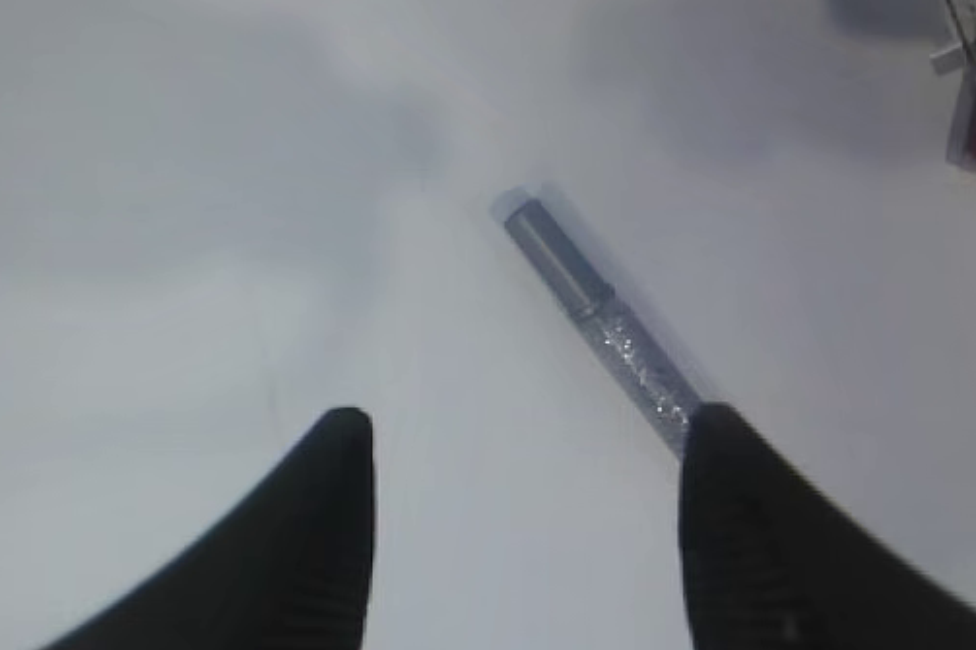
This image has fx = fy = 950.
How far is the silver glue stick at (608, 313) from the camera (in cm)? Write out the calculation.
Physical size ~ 1.5 cm
Edges: (582, 335), (626, 300)
Size in pixels = sqrt((626 - 582)**2 + (335 - 300)**2) = 56 px
Depth = focal length * physical size / size in pixels = 950 * 1.5 / 56 = 25.4 cm
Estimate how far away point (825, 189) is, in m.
0.262
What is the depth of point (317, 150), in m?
0.248
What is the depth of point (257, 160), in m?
0.247
